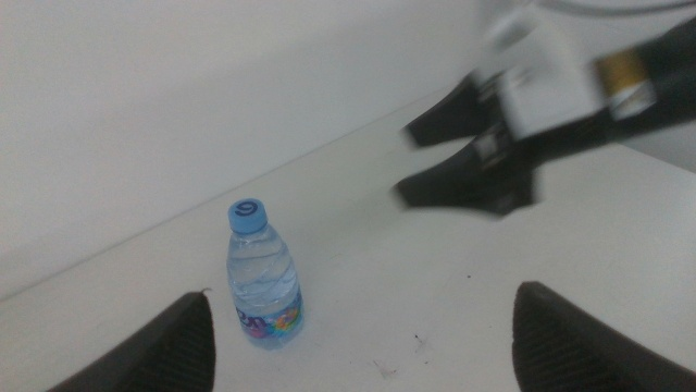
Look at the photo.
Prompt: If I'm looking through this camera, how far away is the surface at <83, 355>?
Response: It's 0.518 m away.

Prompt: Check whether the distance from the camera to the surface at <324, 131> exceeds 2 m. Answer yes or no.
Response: no

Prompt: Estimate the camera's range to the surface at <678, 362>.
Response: The camera is 0.452 m from the surface at <678, 362>.

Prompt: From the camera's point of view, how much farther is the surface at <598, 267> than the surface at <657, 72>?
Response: 0.282 m farther.

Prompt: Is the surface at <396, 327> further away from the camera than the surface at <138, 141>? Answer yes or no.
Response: no

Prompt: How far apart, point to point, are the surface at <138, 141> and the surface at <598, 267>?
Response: About 0.558 m.

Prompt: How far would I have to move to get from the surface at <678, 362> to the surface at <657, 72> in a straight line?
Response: Close to 0.316 m.

